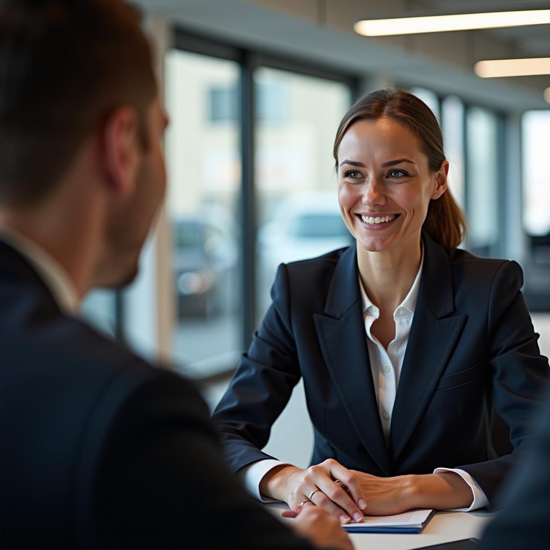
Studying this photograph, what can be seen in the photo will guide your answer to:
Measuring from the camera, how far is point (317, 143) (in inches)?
301

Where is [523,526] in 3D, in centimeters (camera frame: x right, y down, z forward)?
(25, 25, 85)

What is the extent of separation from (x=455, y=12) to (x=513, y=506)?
10.6 ft

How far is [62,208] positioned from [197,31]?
5212mm

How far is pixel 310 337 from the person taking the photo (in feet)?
6.91

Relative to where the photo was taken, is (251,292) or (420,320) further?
(251,292)

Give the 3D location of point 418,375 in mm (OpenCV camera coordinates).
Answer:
(343, 240, 2002)

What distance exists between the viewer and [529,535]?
842mm

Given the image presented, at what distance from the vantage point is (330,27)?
586 cm

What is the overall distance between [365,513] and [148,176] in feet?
3.12

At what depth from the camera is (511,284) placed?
2062mm

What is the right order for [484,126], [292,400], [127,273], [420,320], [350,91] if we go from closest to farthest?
[127,273], [420,320], [292,400], [350,91], [484,126]

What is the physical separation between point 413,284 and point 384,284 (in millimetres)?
74

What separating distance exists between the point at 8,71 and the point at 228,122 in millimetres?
5724

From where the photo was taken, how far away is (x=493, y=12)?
368 cm

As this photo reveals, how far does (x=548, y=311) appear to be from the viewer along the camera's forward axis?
739 cm

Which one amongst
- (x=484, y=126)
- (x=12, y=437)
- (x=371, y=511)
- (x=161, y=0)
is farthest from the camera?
(x=484, y=126)

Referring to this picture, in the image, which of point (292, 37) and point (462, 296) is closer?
point (462, 296)

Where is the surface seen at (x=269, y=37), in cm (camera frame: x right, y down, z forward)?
(-4, -172, 607)

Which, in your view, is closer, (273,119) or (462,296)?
(462,296)

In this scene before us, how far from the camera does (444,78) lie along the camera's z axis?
29.0ft

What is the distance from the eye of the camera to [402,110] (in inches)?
82.7

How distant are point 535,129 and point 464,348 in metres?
11.4
